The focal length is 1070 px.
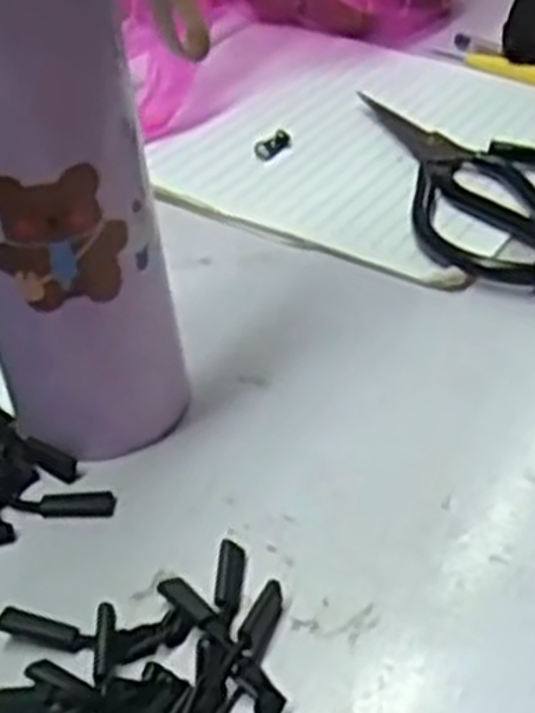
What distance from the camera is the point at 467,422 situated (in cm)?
38.5

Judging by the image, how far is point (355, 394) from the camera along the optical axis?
0.402 metres

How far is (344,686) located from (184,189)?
28.0cm

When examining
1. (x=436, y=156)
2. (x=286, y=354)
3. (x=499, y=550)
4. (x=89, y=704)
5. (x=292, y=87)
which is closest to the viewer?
(x=89, y=704)

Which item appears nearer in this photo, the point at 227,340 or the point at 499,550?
the point at 499,550

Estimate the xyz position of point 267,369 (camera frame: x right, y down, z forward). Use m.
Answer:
(0.000, 0.005, 0.414)

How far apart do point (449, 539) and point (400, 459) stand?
0.040 meters

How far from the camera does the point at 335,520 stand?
351 mm

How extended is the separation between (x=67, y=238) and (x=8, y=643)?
0.401ft

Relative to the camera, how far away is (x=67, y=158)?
332 millimetres

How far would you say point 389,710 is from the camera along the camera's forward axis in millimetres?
293

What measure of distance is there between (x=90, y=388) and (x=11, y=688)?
0.110 m

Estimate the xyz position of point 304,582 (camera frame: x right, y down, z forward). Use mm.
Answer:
(12, 70, 331)

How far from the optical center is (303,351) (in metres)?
0.424

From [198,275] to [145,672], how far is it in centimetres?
20.5

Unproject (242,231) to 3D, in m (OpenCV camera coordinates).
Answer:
(-0.011, -0.056, 0.485)

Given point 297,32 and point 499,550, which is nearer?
point 499,550

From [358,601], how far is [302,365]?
11.9 cm

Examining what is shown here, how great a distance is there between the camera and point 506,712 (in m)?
0.290

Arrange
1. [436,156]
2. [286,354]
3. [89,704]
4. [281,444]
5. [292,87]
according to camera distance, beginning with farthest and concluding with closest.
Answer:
[292,87] → [436,156] → [286,354] → [281,444] → [89,704]

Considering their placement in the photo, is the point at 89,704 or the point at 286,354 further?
the point at 286,354

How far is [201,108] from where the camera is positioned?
576 mm

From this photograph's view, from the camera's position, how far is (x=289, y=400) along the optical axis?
40.1 cm
